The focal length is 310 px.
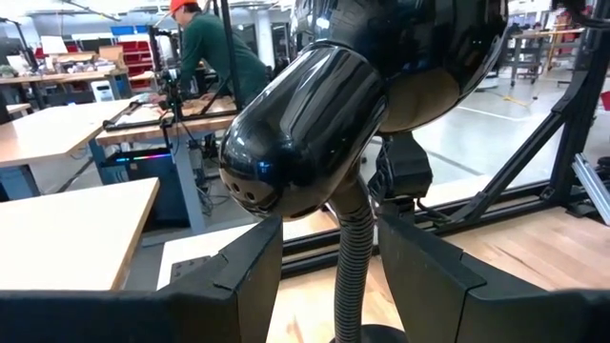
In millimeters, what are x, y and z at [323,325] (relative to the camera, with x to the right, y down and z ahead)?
(21, 190, 386)

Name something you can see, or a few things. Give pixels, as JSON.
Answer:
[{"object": "black lamp", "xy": [315, 133]}]

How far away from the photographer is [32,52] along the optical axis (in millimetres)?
3359

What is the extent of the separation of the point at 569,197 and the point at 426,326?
0.71 m

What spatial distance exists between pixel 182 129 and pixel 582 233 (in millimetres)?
1615

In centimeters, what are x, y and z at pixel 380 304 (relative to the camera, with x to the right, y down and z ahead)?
(9.9, 17.5, 41.1)

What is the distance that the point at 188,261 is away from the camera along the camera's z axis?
0.49m

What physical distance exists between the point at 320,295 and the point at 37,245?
608 millimetres

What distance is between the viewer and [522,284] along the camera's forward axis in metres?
0.06

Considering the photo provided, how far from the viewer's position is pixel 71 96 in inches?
123.97

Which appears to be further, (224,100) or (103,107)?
(103,107)

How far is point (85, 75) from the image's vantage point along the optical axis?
10.085 ft

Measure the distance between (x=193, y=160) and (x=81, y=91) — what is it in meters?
2.22

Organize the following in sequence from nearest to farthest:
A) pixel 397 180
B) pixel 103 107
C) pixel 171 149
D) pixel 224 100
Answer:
pixel 397 180, pixel 171 149, pixel 224 100, pixel 103 107

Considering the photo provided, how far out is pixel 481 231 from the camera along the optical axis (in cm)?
54.5

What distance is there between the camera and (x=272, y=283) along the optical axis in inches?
3.35

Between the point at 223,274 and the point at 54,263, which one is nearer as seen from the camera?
the point at 223,274

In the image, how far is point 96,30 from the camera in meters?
3.70
